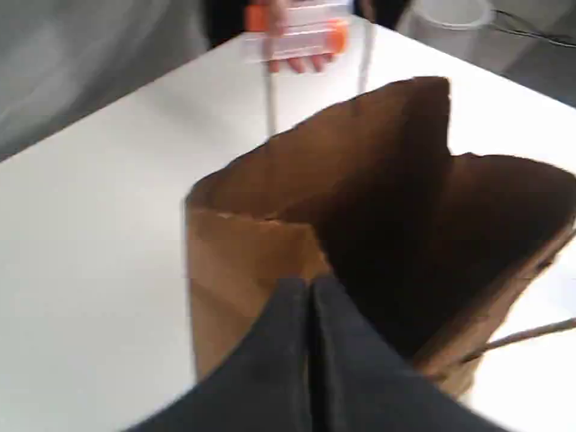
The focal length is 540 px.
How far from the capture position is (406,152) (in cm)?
36.9

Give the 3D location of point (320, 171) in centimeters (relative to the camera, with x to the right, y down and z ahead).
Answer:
(2.1, -2.9, 35.0)

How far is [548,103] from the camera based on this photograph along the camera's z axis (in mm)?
784

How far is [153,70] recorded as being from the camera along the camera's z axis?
87.2cm

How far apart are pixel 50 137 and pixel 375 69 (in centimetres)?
48.0

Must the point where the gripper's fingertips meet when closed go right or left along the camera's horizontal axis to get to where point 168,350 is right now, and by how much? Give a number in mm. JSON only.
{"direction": "left", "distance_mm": 116}

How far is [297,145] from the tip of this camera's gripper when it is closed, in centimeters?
21.3

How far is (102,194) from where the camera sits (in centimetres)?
65.1

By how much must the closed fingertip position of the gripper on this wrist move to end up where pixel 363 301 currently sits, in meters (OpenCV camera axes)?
(0.059, 0.050, 0.338)

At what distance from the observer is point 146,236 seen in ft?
2.004

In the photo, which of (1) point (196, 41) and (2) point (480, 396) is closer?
(2) point (480, 396)

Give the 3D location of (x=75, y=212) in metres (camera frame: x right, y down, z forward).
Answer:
(-0.245, -0.005, 0.634)

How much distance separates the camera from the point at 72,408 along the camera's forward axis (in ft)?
1.594

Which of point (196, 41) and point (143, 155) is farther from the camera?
point (196, 41)

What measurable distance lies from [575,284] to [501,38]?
2.045 m

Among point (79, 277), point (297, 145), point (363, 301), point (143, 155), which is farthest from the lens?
point (143, 155)

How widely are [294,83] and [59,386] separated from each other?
1.687 feet

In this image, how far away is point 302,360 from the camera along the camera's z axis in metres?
0.084

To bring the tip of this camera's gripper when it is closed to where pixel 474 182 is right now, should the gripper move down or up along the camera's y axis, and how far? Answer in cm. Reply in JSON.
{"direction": "up", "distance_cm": 4.4}

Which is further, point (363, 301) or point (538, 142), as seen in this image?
point (538, 142)

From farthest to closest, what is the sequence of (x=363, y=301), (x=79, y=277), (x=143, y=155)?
(x=143, y=155)
(x=79, y=277)
(x=363, y=301)

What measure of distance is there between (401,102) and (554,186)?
10.4 cm

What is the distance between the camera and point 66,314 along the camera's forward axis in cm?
54.6

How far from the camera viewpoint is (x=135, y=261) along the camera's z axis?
1.931ft

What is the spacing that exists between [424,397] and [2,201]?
26.45 inches

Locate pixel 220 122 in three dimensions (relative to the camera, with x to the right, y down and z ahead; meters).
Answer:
(-0.093, -0.129, 0.742)

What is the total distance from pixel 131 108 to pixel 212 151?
150 millimetres
